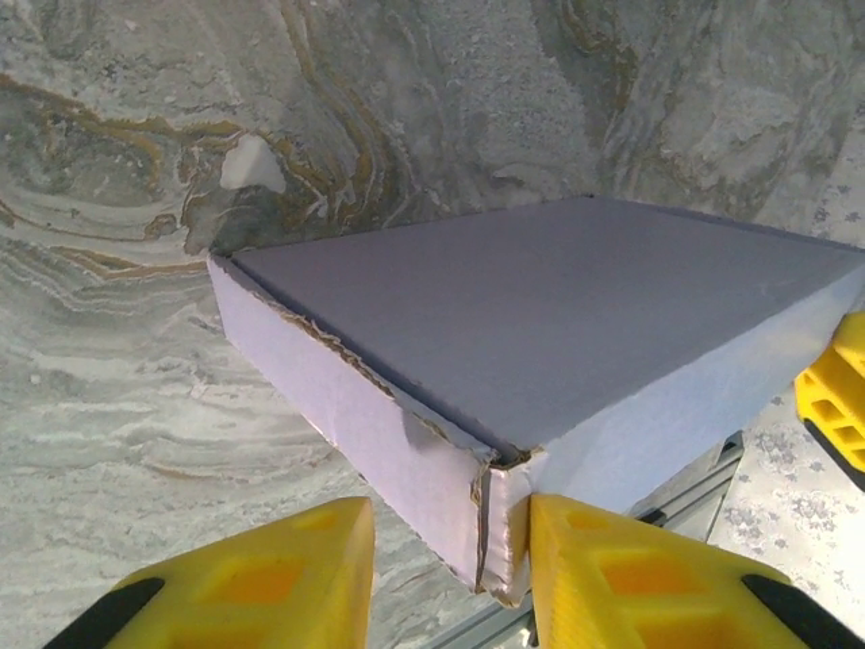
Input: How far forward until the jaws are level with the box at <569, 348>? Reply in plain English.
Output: Roughly 0.034m ahead of the tips.
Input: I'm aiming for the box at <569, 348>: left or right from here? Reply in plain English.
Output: Right!
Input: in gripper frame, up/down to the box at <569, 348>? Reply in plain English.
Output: Estimate: 0.017m up.
